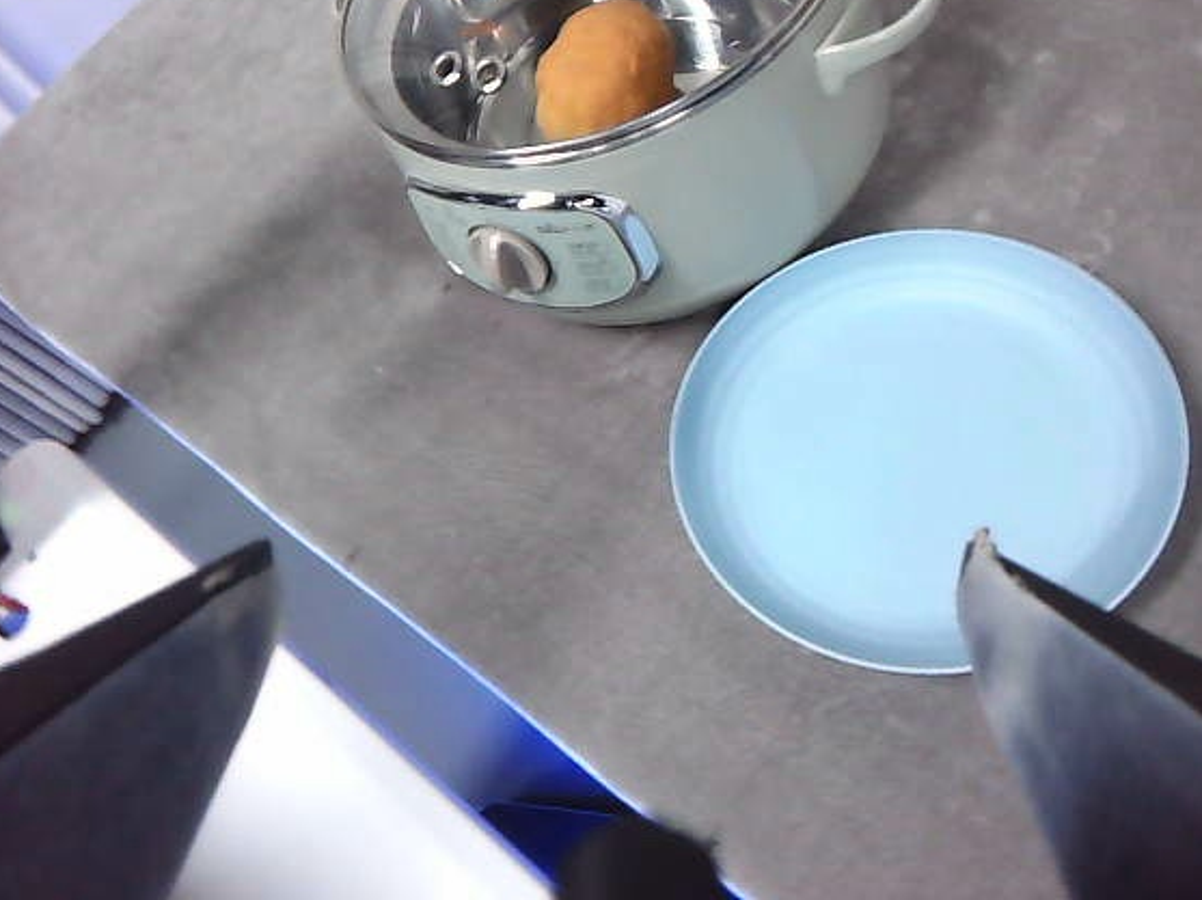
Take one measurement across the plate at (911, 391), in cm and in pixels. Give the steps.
Real size ≈ 19.8 cm
Opposite edges: (696, 546), (1157, 345)
Size in pixels = √((1157 - 696)² + (546 - 345)²) = 503 px
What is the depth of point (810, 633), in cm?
37.6
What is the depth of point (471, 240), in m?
0.423
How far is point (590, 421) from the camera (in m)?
0.473
